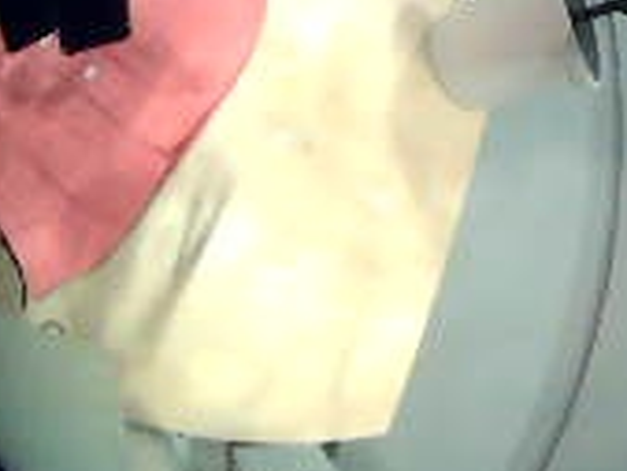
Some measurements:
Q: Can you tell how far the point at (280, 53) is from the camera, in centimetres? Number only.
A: 26.3
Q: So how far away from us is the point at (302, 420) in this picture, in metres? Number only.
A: 0.342
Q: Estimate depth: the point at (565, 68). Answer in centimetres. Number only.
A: 17.9
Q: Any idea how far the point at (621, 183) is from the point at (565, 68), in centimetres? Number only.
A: 56.3
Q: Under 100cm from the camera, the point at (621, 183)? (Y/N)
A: Y.
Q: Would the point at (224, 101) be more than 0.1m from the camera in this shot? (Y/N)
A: Y.
